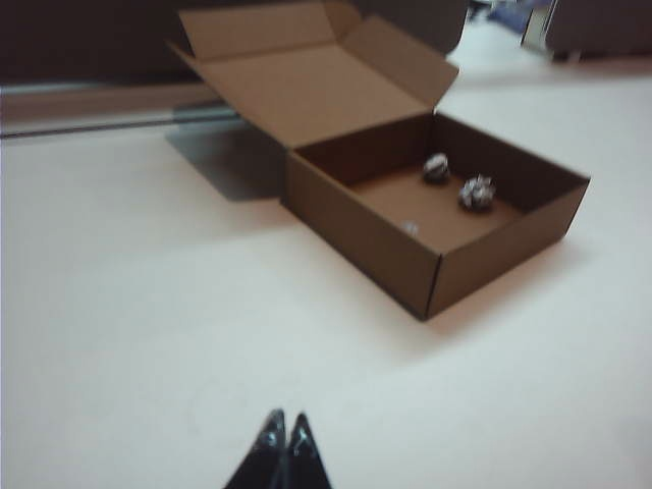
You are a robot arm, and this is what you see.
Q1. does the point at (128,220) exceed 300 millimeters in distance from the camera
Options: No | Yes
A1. Yes

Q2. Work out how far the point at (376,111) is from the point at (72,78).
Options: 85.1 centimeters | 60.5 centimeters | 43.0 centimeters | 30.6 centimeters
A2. 43.0 centimeters

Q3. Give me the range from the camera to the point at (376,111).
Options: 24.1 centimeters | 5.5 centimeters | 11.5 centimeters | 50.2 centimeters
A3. 50.2 centimeters

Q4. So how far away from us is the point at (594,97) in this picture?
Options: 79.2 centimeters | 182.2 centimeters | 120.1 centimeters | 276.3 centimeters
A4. 79.2 centimeters

